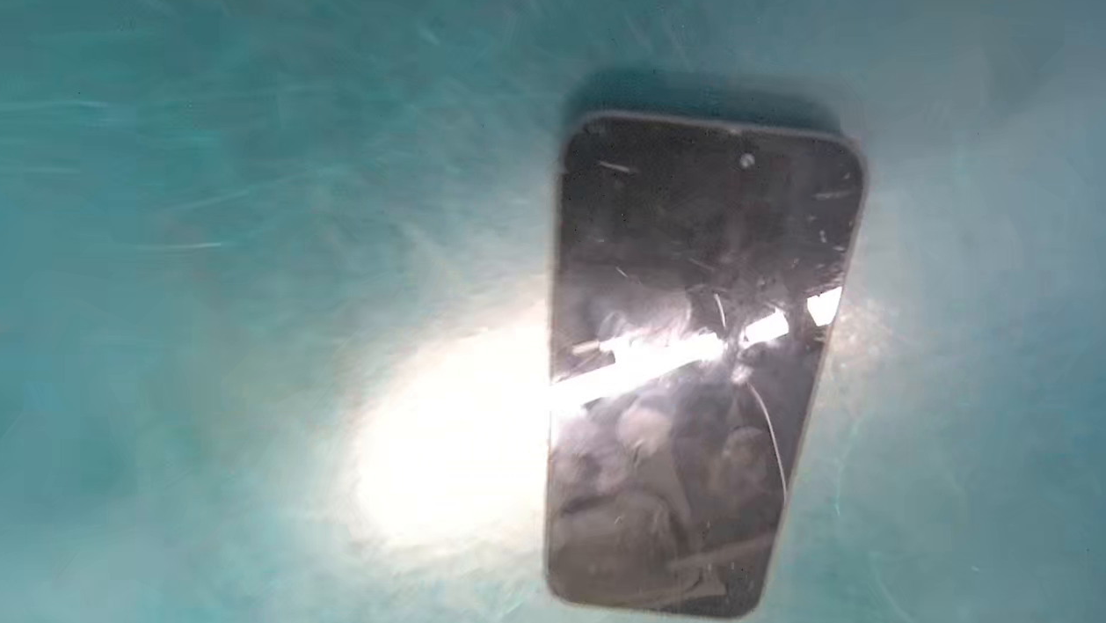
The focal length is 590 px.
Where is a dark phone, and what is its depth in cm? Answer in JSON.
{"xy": [705, 216], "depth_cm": 14.5}
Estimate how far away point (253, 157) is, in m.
0.144
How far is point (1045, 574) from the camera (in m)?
0.191
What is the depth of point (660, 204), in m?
0.144
